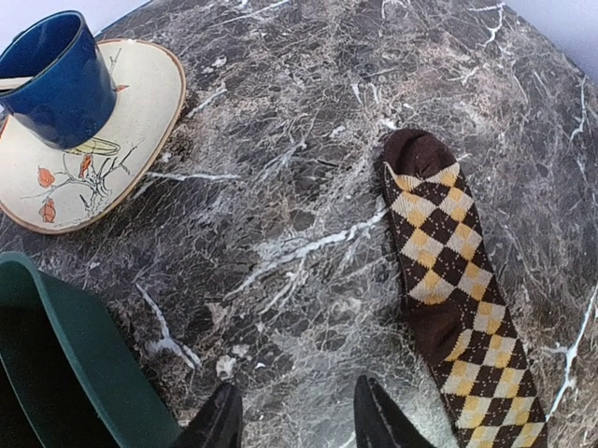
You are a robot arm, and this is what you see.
- How far is the point at (132, 322) from where the picture was taken?
- 19.6 centimetres
- Say the depth of the point at (546, 150).
- 25.6 centimetres
- How far is the point at (340, 222) from where the picture was taken?
- 22.3 centimetres
